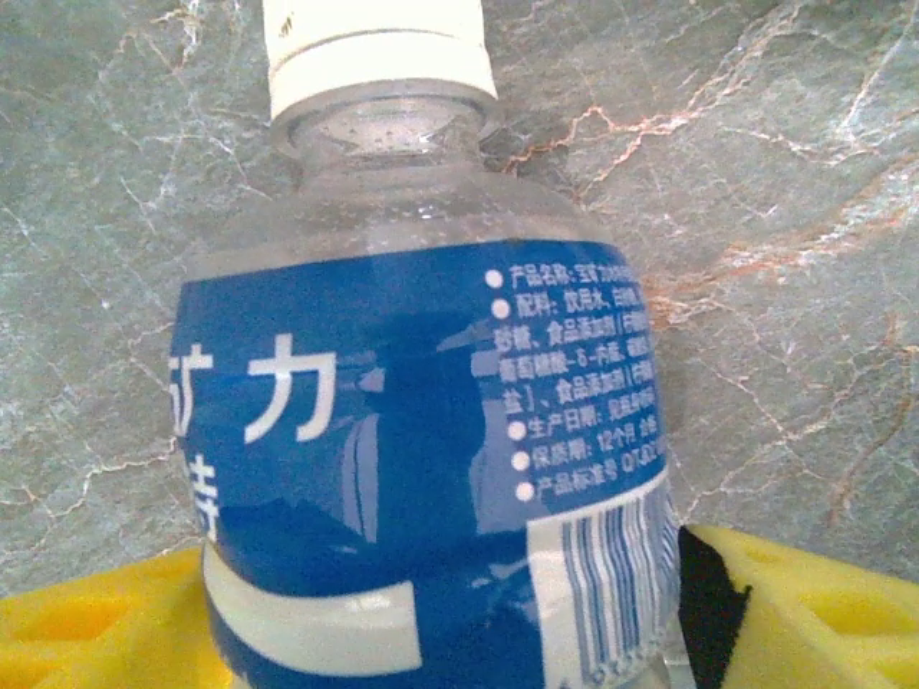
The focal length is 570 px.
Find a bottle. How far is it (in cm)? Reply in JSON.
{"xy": [420, 429], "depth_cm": 6.1}
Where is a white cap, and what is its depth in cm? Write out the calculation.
Position in the image: (326, 43)
Endpoints: (269, 59), (482, 40)
Apparent size = sqrt((482 - 269)**2 + (59 - 40)**2) = 214 px
Actual size ~ 3.0 cm
Depth = focal length * actual size / apparent size = 570 * 3.0 / 214 = 8.0 cm
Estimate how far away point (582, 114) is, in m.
0.097
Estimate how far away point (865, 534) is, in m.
0.116
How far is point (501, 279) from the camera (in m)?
0.064
